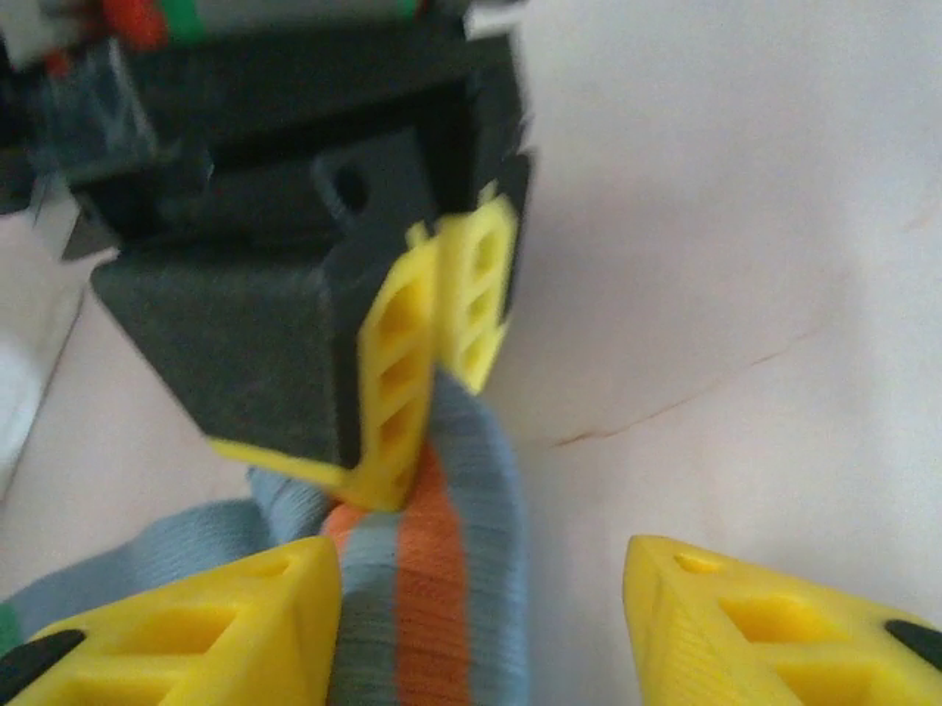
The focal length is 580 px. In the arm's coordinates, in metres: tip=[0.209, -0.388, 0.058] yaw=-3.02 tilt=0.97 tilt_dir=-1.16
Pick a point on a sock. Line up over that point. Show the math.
Sock: at (442, 589)
Going straight down, the gripper lands at: (505, 573)
Error right in the image ≈ -0.008 m
Error up in the image ≈ -0.003 m
Image right, in the arm's axes = (cos(yaw), sin(yaw)) = (cos(-3.02), sin(-3.02)) = (-0.993, -0.121)
Image up, in the arm's axes = (-sin(yaw), cos(yaw)) = (0.121, -0.993)
Move = error right * image right + error up * image up = -0.008 * (-0.993, -0.121) + (-0.003) * (0.121, -0.993) = (0.008, 0.004) m
New position = tip + move = (0.209, -0.388) + (0.008, 0.004) = (0.217, -0.384) m
Length of the move = sqrt(0.008^2 + 0.004^2) = 0.009 m
Lined up before the move (within 0.02 m)? 0.009 < 0.02, so yes
